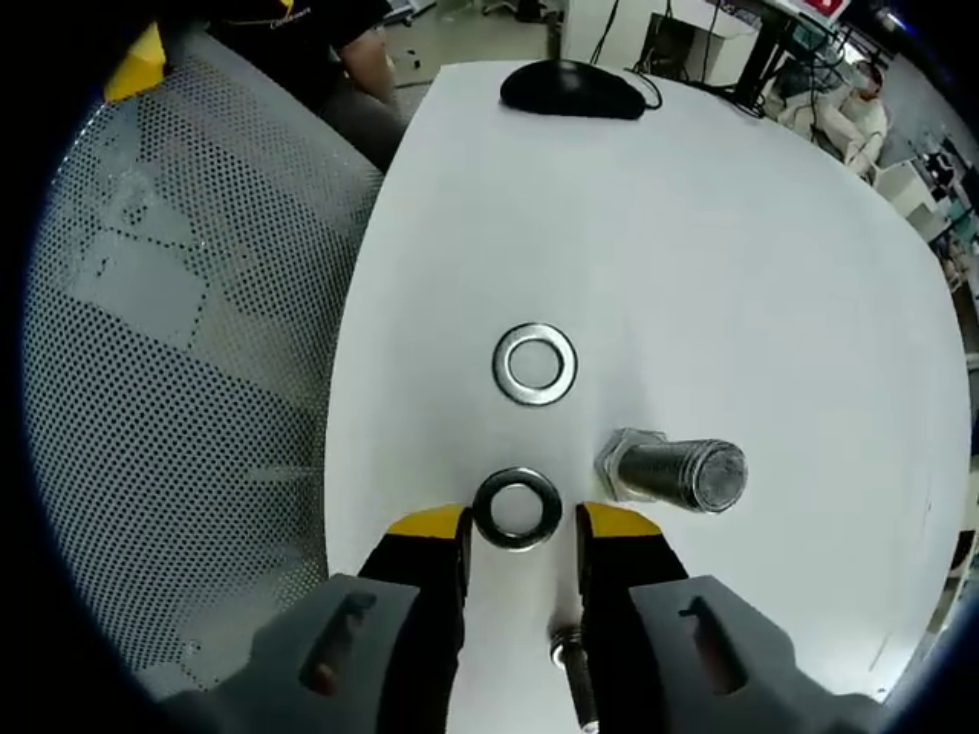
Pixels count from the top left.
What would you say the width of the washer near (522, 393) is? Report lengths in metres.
About 0.036 m
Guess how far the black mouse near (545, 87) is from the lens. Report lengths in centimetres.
About 16.9 cm
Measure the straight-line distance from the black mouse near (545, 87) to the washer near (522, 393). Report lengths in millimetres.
About 214 mm
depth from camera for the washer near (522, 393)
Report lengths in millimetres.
About 135 mm
